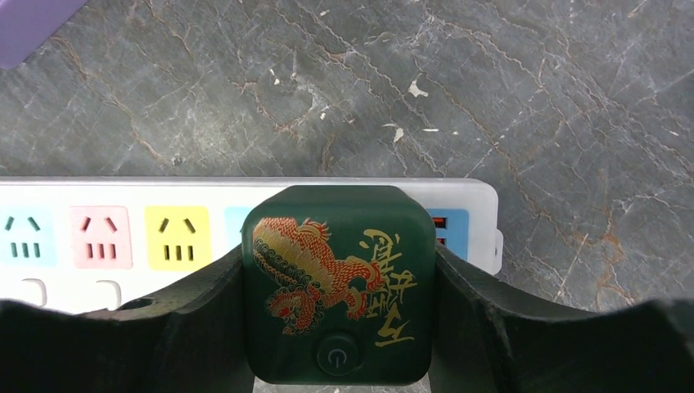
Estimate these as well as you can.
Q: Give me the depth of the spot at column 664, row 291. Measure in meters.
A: Around 0.193 m.
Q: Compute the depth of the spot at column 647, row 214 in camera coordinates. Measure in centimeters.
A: Roughly 18.8 cm.
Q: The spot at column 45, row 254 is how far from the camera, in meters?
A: Looks like 0.184 m.
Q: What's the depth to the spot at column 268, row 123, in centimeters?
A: Depth: 19.6 cm.
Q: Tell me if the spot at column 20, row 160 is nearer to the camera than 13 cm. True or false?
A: false
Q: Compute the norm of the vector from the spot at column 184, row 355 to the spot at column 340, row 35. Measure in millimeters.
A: I'd say 171 mm.
